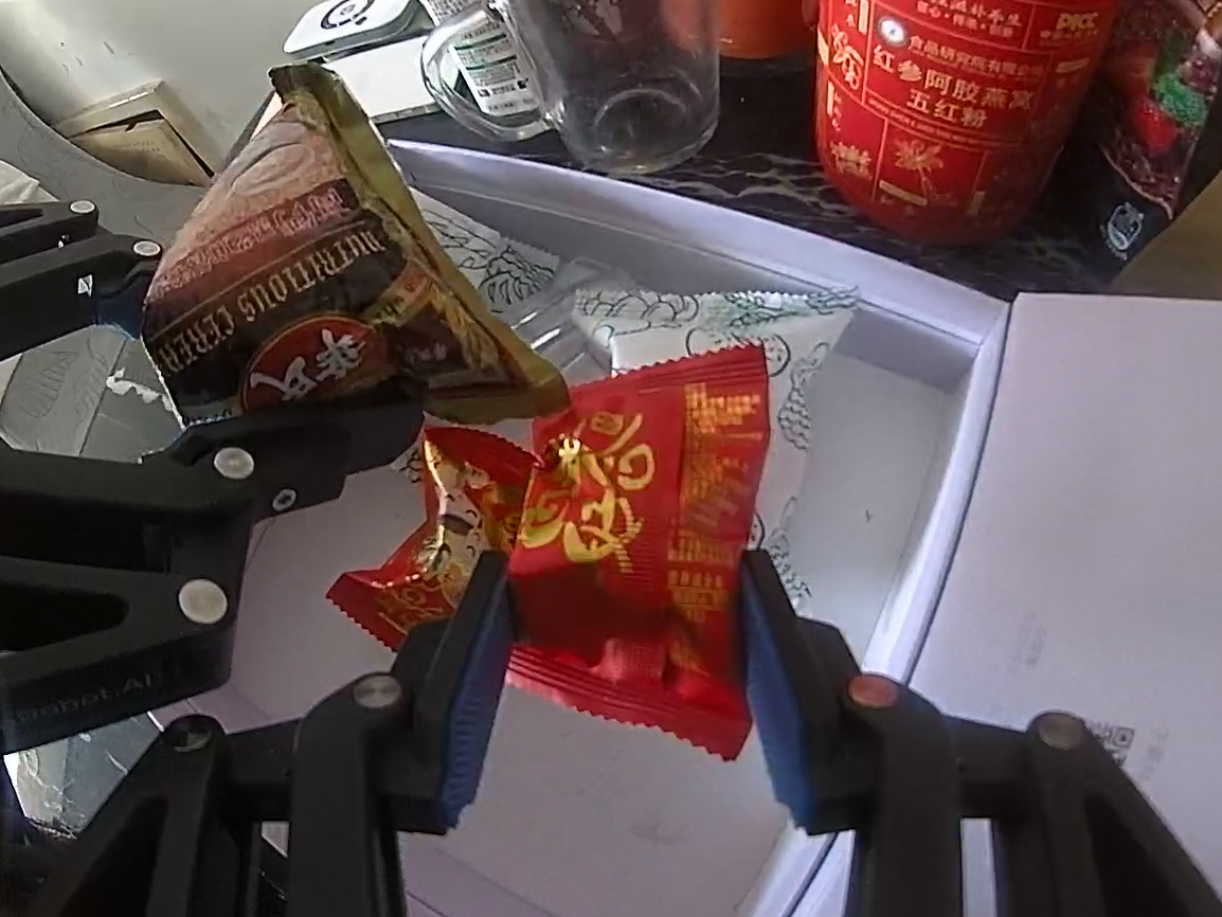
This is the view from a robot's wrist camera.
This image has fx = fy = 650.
The red sachet near <641, 496> measures 39 mm across.
Measured from the camera, the farther of the red sachet near <641, 496> and the red snack packet near <470, 472> is the red snack packet.
The segment joining the red snack packet near <470, 472> and the red sachet near <641, 496> has a length of 97 mm.
